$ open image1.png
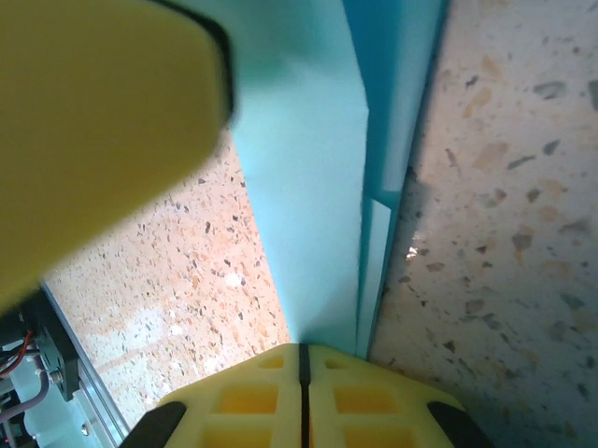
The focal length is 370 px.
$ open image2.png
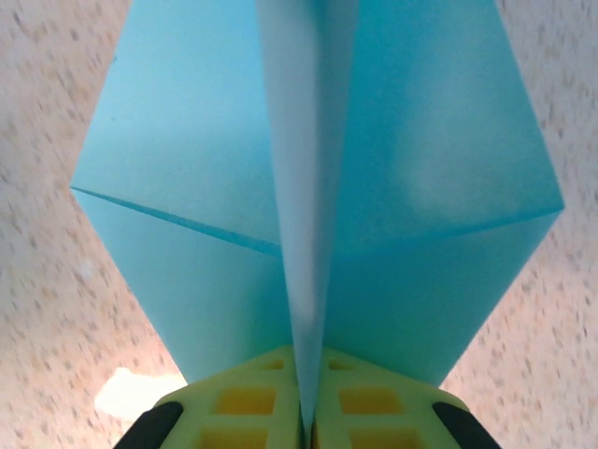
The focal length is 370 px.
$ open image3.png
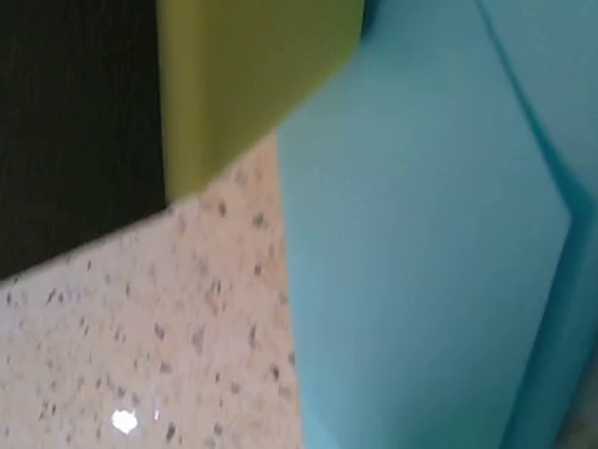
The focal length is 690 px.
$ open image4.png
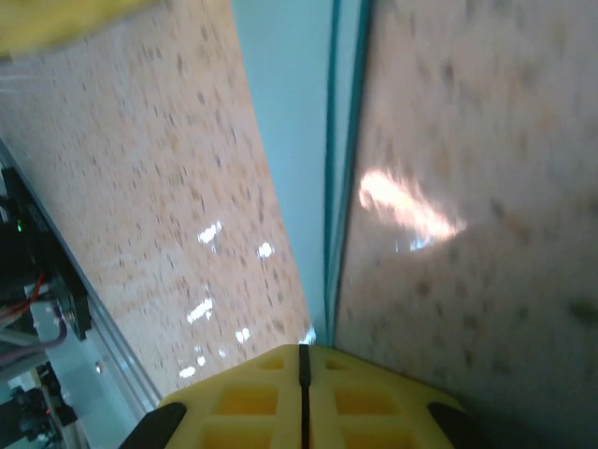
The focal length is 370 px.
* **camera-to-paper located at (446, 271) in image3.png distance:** 4 inches
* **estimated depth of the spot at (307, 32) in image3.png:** 3 inches
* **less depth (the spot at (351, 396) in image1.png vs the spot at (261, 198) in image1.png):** the spot at (351, 396) in image1.png
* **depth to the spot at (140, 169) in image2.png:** 3 inches
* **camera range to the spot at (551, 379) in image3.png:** 4 inches
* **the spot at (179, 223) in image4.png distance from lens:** 5 inches
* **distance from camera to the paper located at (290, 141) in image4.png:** 3 inches
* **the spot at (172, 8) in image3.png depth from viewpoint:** 3 inches
